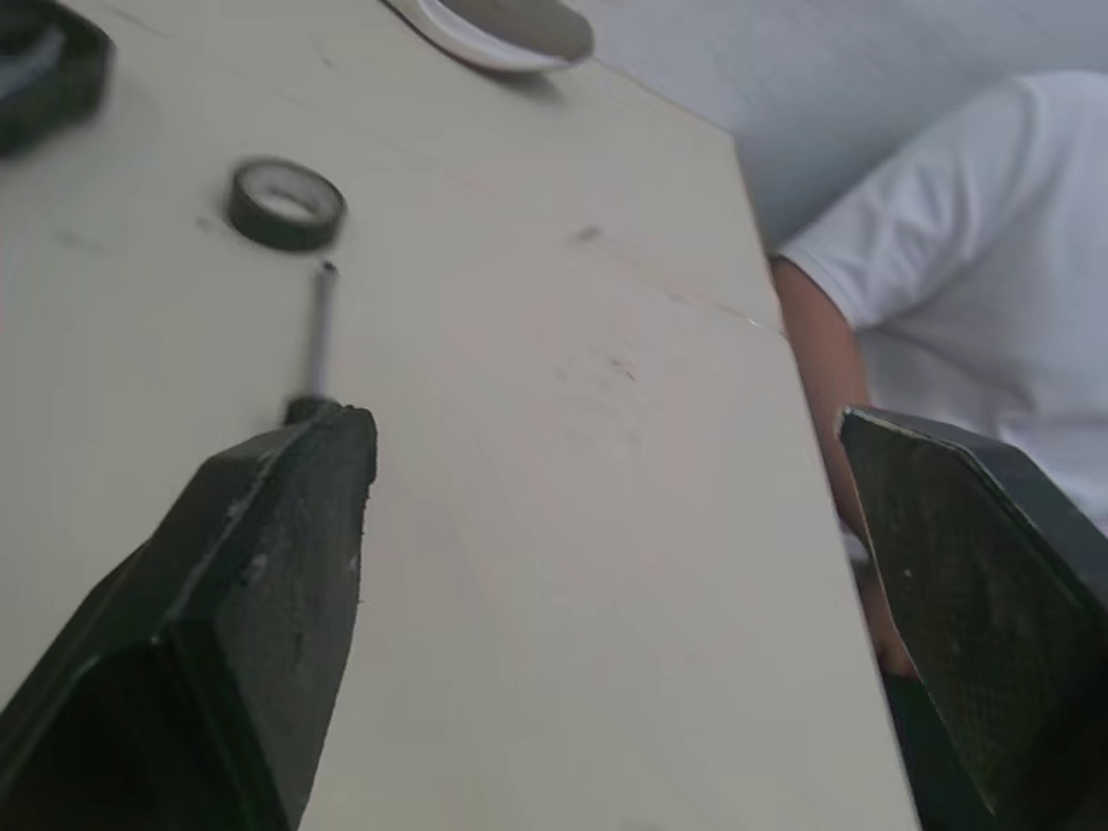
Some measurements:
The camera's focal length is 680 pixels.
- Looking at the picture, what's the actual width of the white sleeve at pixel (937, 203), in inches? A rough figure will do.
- Around 5 inches across.
